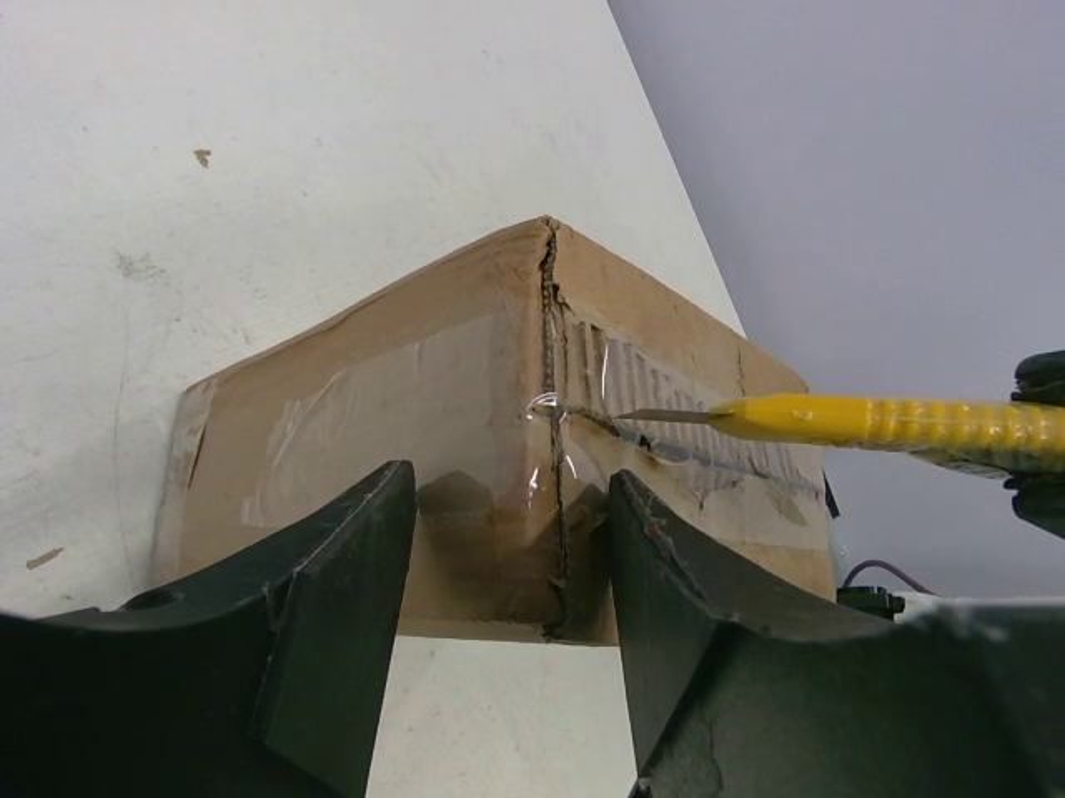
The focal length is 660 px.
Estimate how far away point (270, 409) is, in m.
0.22
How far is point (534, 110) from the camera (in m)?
0.57
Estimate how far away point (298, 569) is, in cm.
8.5
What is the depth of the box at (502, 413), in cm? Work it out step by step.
Real span ≈ 9.2 cm
Opposite edges: (490, 637), (512, 228)
Span in pixels = √((512 − 490)² + (637 − 228)²) = 410 px
Depth = focal length × real span ÷ span in pixels = 660 × 9.2 ÷ 410 = 14.8 cm
